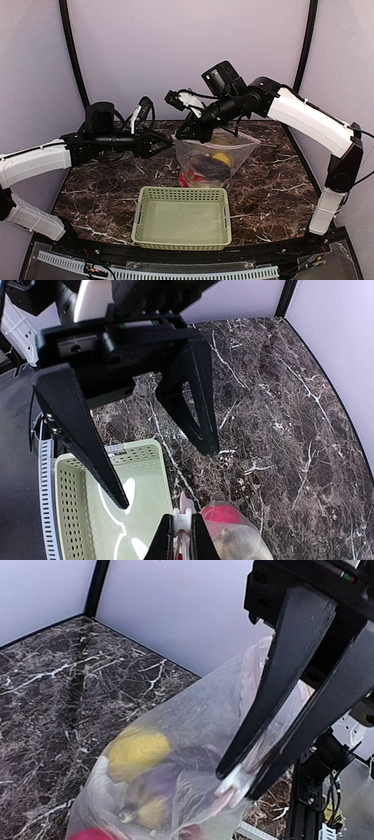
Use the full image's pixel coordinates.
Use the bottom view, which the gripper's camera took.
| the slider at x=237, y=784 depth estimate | 0.097 m. |
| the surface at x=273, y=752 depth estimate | 0.096 m. |
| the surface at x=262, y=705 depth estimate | 0.096 m. |
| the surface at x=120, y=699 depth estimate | 0.568 m. |
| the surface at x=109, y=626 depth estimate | 0.861 m. |
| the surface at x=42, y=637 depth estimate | 0.631 m. |
